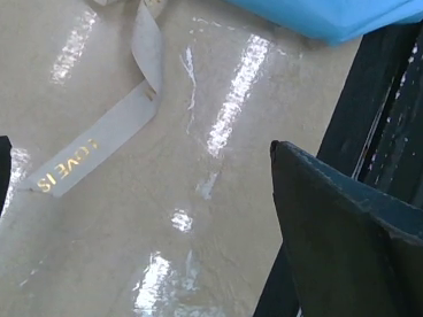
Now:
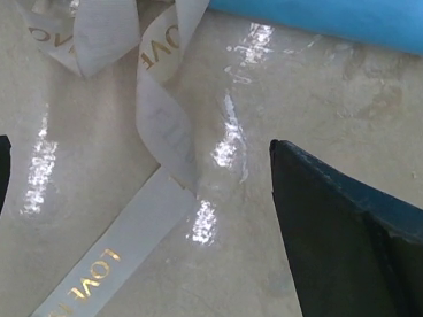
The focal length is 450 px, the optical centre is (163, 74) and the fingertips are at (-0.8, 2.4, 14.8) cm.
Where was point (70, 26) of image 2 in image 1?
out of view
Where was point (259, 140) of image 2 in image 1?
[204, 82]
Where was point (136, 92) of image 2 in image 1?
[134, 23]
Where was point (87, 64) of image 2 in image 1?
out of view
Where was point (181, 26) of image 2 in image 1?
out of view
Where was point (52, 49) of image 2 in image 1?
out of view
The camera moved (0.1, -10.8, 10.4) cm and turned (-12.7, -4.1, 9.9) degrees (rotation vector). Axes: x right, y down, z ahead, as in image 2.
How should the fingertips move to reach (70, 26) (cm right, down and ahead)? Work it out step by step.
In image 1: out of view, so can't triangulate
Depth by eye ≈ 18.2 cm
Right of the camera = (x - centre x) × depth / focal length = (70 - 163) × 18.2 / 450 = -3.8 cm
Down from the camera = (y - centre y) × depth / focal length = (26 - 74) × 18.2 / 450 = -1.9 cm
From the fingertips = (right, down, depth) - fingertips = (-3.8, -1.9, 18.2) - (-0.8, 2.4, 14.8) = (-3.0, -4.3, 3.4) cm
Between the fingers? no
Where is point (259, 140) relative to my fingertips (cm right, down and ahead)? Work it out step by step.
In image 1: (204, 82)
Lens distortion: small
Corrected for the turn = (204, 82) rotated by (12.7, 4.1, -9.9) degrees = (230, -29)
Disparity in y = -29 - 140 = -169 px
Pixels from centre = -29 - 74 = -103 px
Depth = (focal length × move down - pixels from centre × move ahead) / disparity = (450 × (-10.8) - (-103) × 10.4) / (-169) = (-4860 - (-1071.2)) / (-169) = -3788.8 / (-169) = 22.4 cm
Right of the camera = (x - centre x) × depth / focal length = (259 - 163) × 22.4 / 450 = 4.8 cm
Down from the camera = (y - centre y) × depth / focal length = (140 - 74) × 22.4 / 450 = 3.3 cm
From the fingertips = (right, down, depth) - fingertips = (4.8, 3.3, 22.4) - (-0.8, 2.4, 14.8) = (5.6, 0.9, 7.6) cm
Between the fingers? no
